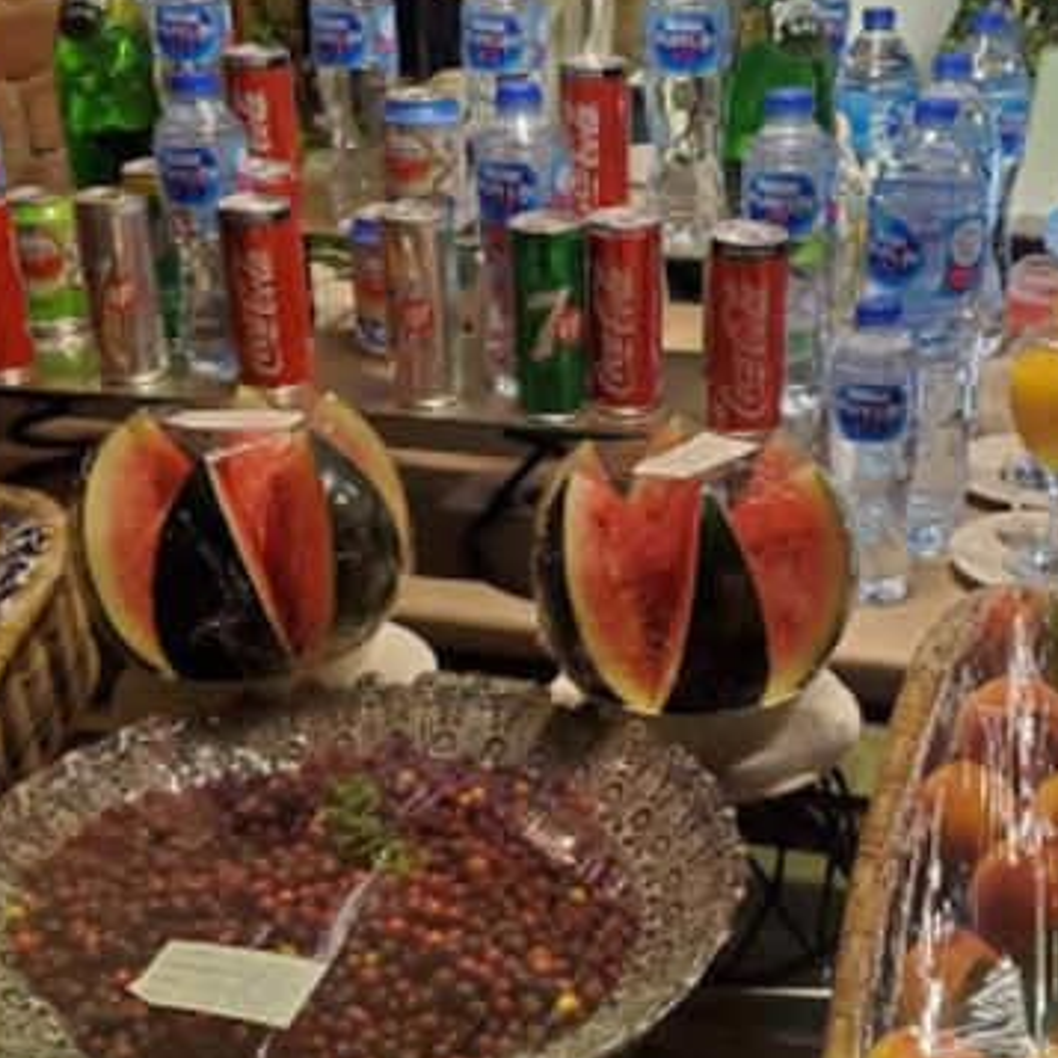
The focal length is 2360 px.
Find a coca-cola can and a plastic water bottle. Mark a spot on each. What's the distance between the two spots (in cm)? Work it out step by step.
Coca-cola can: at (745, 324), depth ≈ 146.8 cm
Plastic water bottle: at (932, 294), depth ≈ 154.5 cm
Difference in the image plane ≈ 12.7 cm
Depth difference = 154.5 - 146.8 = 7.7 cm
Straight-line distance = √(difference in the image plane² + depth difference²) = √(12.7² + 7.7²) = 14.9 cm
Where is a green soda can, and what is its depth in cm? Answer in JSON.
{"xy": [549, 312], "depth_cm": 149.8}
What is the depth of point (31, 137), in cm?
205.8
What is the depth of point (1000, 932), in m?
1.077
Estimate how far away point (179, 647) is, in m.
1.245
